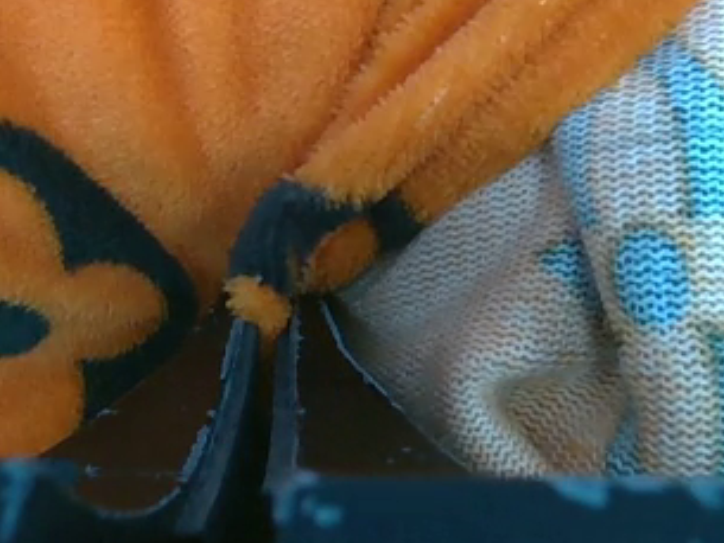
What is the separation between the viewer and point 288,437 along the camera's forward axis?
0.277ft

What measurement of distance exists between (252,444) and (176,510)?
2.6 centimetres

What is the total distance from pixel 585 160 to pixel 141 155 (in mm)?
65

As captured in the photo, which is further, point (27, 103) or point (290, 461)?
point (27, 103)

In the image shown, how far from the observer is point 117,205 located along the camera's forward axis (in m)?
0.141

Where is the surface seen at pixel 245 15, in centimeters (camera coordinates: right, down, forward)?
(-1.7, -3.7, 13.3)

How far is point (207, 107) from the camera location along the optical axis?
13.7cm

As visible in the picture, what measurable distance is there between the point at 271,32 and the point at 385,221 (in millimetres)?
33

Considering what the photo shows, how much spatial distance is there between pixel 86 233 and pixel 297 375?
56 millimetres

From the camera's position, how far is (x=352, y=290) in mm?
133

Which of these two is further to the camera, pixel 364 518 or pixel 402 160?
pixel 402 160

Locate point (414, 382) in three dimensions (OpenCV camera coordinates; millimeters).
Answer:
(7, 14, 124)

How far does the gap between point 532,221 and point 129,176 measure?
0.198 ft

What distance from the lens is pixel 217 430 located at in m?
0.086

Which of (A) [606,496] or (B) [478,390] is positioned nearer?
(A) [606,496]

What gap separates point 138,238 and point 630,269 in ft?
0.240

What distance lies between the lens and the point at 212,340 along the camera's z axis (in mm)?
113

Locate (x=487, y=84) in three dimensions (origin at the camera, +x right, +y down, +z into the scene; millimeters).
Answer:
(16, -24, 118)

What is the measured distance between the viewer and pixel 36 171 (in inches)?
5.43

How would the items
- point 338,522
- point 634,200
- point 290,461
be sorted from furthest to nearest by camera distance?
1. point 634,200
2. point 290,461
3. point 338,522

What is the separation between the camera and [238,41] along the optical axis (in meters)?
0.134

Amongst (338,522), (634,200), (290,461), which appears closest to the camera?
(338,522)

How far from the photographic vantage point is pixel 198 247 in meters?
0.144
